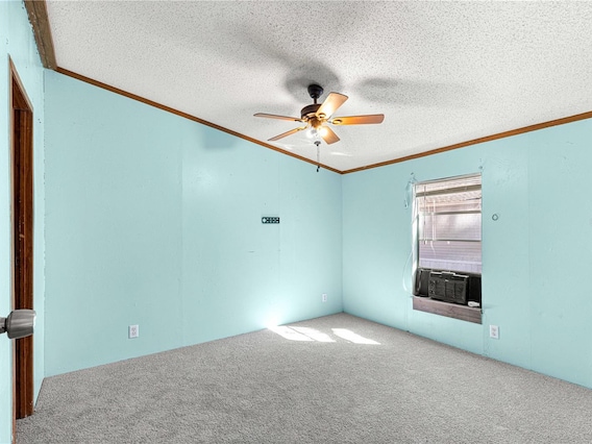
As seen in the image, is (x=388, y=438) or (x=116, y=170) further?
(x=116, y=170)

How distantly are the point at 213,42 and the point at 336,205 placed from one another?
305 centimetres

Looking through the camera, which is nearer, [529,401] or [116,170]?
[529,401]

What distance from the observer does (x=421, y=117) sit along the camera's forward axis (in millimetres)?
2912

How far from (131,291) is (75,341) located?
22.8 inches

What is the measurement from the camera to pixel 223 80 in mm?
2666

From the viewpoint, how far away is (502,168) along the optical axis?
3.04 meters

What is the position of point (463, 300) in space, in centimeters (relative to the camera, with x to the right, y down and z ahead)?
(172, 81, 335)

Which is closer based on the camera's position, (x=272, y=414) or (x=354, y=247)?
(x=272, y=414)

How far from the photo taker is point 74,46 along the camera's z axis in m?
2.41

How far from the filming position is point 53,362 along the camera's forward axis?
270 centimetres

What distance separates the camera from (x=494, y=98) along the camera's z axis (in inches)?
97.1

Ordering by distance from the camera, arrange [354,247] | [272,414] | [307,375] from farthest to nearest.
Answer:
[354,247]
[307,375]
[272,414]

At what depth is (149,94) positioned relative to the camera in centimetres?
305

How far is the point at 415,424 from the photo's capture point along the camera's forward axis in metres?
2.08

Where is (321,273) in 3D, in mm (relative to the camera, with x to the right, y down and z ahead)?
(364, 741, 4659)

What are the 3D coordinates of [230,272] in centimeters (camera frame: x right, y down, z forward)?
(-76, 59, 376)

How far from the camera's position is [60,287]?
2.72 m

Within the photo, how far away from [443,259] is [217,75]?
294cm

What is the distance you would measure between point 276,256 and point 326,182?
4.42ft

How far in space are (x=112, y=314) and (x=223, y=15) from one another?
2.63 m

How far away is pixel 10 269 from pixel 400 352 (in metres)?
3.17

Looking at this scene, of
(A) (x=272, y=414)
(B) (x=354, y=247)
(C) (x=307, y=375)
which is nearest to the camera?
(A) (x=272, y=414)
